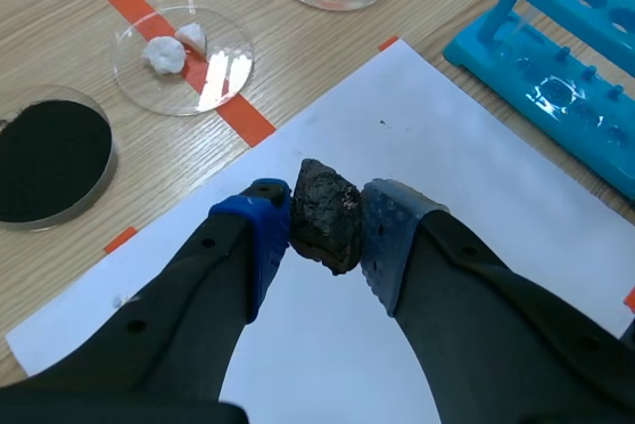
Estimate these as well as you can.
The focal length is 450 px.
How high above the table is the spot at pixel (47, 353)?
Approx. 0 mm.
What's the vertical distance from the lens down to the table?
Approx. 235 mm.
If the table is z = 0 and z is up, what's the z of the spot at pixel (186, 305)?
Approx. 149 mm.
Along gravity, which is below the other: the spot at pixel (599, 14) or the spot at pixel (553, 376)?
The spot at pixel (599, 14).
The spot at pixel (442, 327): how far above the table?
Approx. 128 mm.
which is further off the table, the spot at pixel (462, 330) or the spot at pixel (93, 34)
The spot at pixel (462, 330).
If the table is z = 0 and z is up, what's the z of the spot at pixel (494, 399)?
Approx. 142 mm.
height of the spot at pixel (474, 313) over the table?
Approx. 142 mm.
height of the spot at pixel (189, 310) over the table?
Approx. 149 mm.
